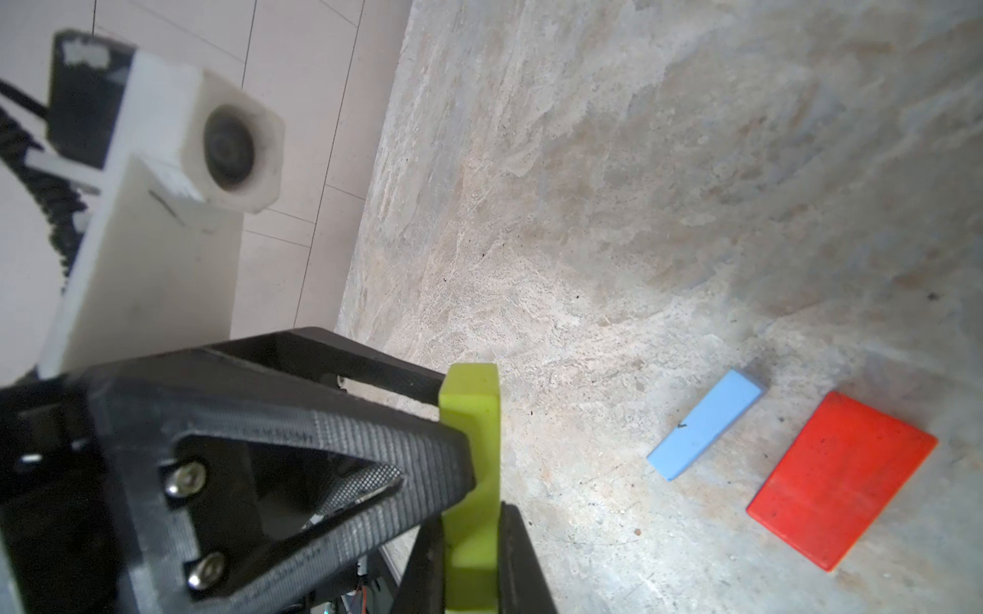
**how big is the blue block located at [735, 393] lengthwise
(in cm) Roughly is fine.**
About 6 cm

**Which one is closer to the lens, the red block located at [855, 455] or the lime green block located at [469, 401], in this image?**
The lime green block

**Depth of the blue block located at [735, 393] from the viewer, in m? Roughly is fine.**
About 0.16 m

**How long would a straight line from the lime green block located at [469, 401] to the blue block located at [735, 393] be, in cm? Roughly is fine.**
About 14 cm

